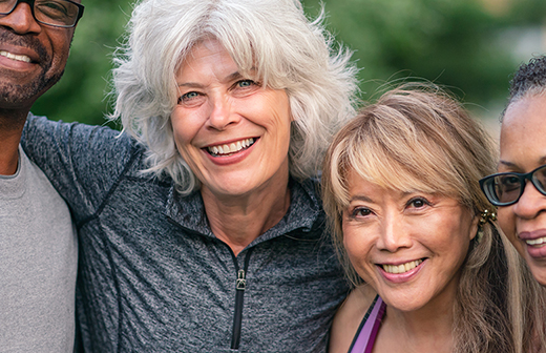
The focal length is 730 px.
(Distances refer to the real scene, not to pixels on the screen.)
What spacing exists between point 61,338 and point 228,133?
0.96m

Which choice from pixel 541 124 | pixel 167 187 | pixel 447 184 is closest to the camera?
pixel 541 124

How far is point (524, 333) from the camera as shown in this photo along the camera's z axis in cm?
254

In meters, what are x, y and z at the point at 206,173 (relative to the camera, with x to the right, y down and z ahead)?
(-0.26, -0.01, 2.86)

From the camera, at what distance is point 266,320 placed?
2.80 m

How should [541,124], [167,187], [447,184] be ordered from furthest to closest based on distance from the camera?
[167,187] > [447,184] > [541,124]

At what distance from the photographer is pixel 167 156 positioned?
9.79 feet

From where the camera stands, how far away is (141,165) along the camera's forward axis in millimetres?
3043

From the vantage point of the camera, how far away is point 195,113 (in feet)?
9.26

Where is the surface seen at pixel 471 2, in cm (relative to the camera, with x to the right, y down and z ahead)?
(409, -357, 1522)

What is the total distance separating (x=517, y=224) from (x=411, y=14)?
882 centimetres

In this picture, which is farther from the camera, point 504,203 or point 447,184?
point 447,184

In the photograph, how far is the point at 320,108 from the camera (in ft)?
10.1

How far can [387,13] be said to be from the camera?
1000 cm

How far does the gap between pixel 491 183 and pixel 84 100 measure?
22.9ft

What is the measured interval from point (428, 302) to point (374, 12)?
25.4 ft

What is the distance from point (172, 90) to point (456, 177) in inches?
43.2

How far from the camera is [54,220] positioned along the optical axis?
2739 millimetres

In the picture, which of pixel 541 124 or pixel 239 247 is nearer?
pixel 541 124

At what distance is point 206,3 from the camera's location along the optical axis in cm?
282

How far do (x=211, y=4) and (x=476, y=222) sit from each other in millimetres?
1282

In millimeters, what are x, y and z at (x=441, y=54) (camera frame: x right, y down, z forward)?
(3753, -2723, 16465)

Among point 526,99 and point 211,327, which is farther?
point 211,327
